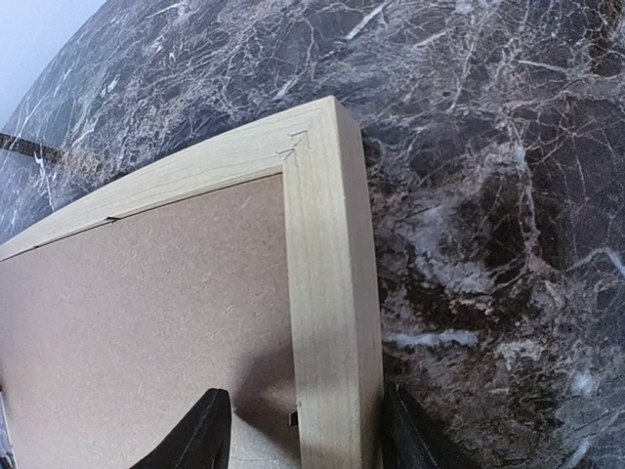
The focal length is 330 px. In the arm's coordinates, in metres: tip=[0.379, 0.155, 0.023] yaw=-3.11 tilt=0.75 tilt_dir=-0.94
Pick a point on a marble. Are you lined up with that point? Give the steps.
Marble: pixel (486, 103)
Where the gripper would land if lowered straight down: (304, 404)
Error right in the picture ≈ 0.061 m
Error up in the picture ≈ 0.093 m
Picture right, in the arm's axes = (cos(yaw), sin(yaw)) = (cos(-3.11), sin(-3.11)) = (-1.000, -0.032)
Picture up, in the arm's axes = (-sin(yaw), cos(yaw)) = (0.032, -1.000)
Move = error right * picture right + error up * picture up = 0.061 * (-1.000, -0.032) + 0.093 * (0.032, -1.000) = (-0.058, -0.095) m
Target = tip + move = (0.379, 0.155) + (-0.058, -0.095) = (0.321, 0.060) m
Distance to move = sqrt((-0.058)^2 + (-0.095)^2) = 0.111 m
Lined up (within 0.02 m)? 0.111 >= 0.02, so no
